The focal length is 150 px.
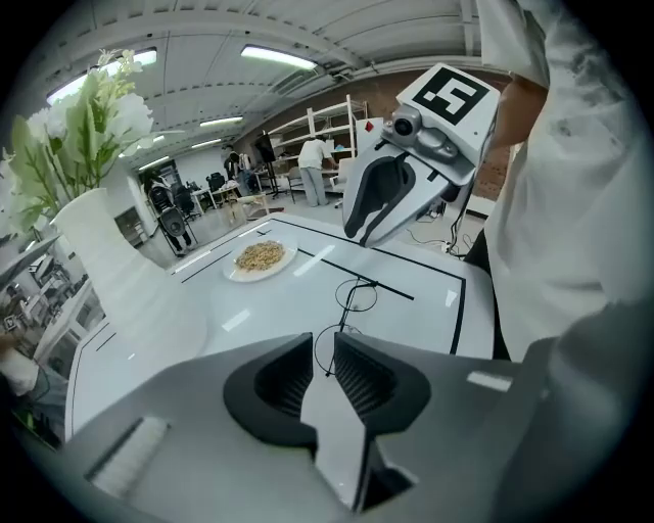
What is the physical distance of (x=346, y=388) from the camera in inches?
3.14

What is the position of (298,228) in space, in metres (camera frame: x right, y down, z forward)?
(-0.060, -0.074, 0.392)

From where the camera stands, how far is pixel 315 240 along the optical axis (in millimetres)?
331

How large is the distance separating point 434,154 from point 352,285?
0.602 ft

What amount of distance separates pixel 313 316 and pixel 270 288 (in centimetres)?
8.6

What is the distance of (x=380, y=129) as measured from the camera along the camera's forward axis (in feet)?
6.700

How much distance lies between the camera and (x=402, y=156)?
130mm

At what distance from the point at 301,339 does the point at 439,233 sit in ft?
7.614

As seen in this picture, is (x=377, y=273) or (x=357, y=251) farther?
(x=357, y=251)

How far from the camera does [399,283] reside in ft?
0.676

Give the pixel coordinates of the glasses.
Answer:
[358, 297]

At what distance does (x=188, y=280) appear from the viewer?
26.8 cm

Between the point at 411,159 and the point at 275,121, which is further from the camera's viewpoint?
the point at 275,121

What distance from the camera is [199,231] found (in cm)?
301.3

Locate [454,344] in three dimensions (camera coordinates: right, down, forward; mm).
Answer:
(144, 96, 123)

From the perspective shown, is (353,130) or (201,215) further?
(201,215)

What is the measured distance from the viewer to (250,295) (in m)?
0.219

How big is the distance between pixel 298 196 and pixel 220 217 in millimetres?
2210
